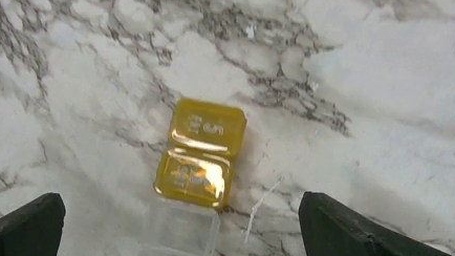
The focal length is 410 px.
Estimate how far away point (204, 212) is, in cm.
22.4
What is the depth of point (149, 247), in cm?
24.7
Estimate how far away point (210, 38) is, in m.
0.273
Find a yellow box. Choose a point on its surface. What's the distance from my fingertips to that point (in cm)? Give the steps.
Where the fingertips would meet: at (181, 200), depth ≈ 14.9 cm
Yellow box: at (211, 127), depth ≈ 23.2 cm
Ahead = object depth - fingertip depth = 23.2 - 14.9 = 8.3 cm
Right of the fingertips ≈ 1.3 cm
Down from the fingertips ≈ -3.1 cm
Distance = √(ahead² + right² + down²) = √(8.3² + 1.3² + (-3.1)²) = 9.0 cm
